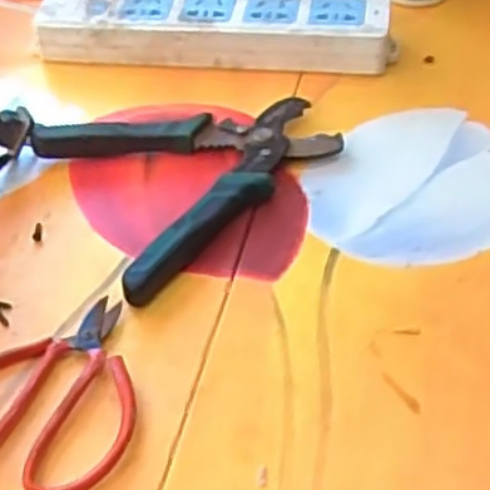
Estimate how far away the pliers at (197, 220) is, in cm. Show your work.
Edge pixels: (121, 277), (343, 143)
True size parallel to the image plane ≈ 14.5 cm
Size in pixels = √((343 - 121)² + (277 - 143)²) = 259 px
Focal length ≈ 840 px
Distance from the camera = focal length · true size / size in pixels = 840 · 14.5 / 259 = 47.0 cm
